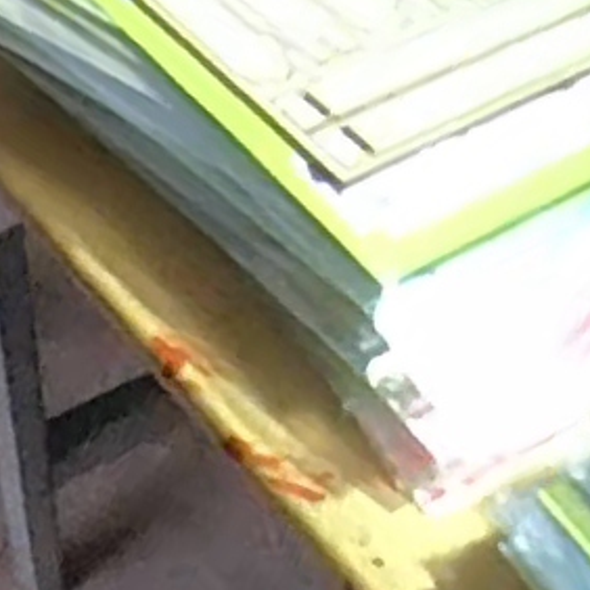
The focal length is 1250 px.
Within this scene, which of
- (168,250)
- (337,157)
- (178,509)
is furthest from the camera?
(178,509)

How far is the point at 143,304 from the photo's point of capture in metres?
0.33

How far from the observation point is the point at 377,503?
0.29 meters

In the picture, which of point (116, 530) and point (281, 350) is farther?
point (116, 530)

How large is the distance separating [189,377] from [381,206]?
6.6cm

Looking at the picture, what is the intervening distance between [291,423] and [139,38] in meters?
0.11

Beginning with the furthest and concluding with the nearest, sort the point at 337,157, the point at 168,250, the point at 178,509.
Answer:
the point at 178,509, the point at 168,250, the point at 337,157

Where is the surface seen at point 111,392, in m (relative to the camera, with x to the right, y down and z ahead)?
(-0.143, 0.076, 0.964)

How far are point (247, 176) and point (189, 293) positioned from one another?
0.04m

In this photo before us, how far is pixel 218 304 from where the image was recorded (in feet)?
1.06

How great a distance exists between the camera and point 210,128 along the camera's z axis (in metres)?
0.31

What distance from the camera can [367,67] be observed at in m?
0.33

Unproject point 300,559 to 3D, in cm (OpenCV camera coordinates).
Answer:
(0.4, 22.2, 103.3)

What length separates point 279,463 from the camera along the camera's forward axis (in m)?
0.30

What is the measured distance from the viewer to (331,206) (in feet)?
0.97

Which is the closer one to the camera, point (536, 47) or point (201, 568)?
point (536, 47)

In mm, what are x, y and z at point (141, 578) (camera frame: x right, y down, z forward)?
(-138, 254, 1096)

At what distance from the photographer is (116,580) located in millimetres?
1102

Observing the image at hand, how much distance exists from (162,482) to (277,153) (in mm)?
793

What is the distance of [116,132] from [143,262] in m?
0.04

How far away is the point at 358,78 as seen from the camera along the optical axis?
32.3cm

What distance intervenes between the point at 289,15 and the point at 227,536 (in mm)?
771
